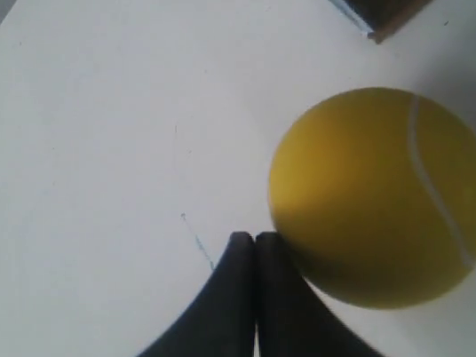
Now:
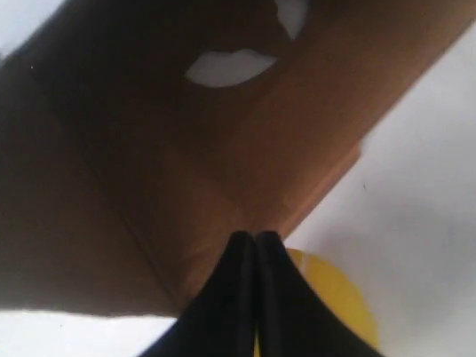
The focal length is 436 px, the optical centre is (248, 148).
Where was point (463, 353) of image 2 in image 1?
out of view
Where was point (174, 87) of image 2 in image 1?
out of view
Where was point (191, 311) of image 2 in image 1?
on the gripper
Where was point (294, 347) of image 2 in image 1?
on the gripper
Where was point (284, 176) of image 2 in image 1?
out of view
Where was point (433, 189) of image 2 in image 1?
out of view
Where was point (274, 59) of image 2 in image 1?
out of view
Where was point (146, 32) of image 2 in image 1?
out of view
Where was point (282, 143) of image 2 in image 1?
out of view
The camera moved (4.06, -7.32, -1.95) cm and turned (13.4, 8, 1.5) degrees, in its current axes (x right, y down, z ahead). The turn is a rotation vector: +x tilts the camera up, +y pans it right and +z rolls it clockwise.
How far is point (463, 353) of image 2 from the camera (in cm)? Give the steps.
Same point in image 1: out of view, so can't triangulate
Estimated depth ≈ 14.6 cm
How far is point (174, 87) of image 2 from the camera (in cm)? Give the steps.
Same point in image 1: out of view, so can't triangulate
Estimated depth ≈ 24.5 cm
